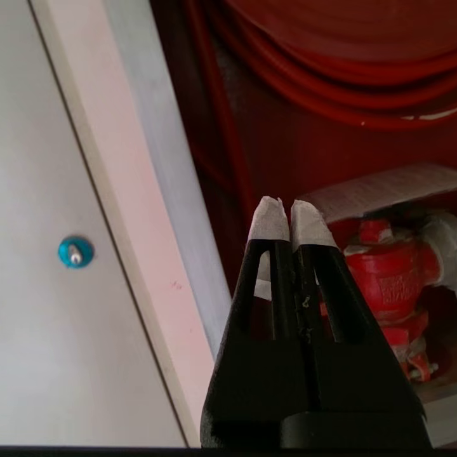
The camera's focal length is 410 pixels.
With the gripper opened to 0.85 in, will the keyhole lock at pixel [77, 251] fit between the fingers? no
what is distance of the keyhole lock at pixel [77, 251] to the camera 60.3 cm
